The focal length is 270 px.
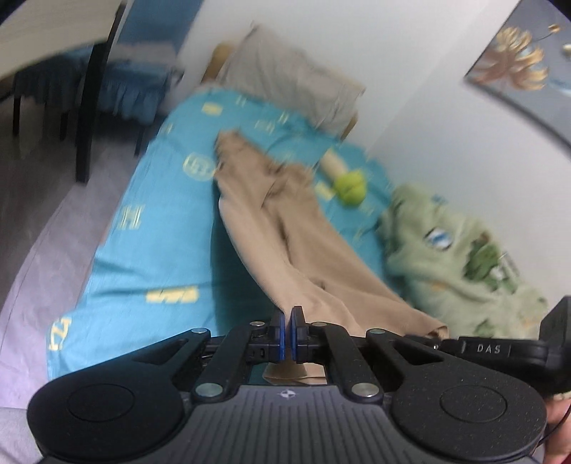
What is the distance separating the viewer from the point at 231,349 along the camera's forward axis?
83mm

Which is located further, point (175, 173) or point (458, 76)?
point (458, 76)

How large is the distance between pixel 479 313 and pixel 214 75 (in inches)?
52.35

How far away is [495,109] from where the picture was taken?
80.2cm

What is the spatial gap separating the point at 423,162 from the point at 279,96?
779 millimetres

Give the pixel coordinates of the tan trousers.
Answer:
[286, 228]

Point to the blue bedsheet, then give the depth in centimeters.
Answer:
(157, 243), 36.4 centimeters

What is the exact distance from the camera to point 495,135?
811 millimetres

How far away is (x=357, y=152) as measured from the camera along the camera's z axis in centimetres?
127.8

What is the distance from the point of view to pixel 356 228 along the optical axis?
2.388 feet

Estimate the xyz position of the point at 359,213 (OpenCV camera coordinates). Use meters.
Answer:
(0.225, -0.113, 0.817)

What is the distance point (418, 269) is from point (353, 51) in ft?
4.017

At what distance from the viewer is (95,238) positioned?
0.700 meters

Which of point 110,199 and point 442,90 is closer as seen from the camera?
point 110,199

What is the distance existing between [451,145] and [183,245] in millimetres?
1252

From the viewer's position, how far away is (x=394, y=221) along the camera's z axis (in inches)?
27.37

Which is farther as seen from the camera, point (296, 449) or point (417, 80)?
point (417, 80)

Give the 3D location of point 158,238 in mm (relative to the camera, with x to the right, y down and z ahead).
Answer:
(-196, -16, 371)

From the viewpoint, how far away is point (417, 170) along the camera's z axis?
1.221m
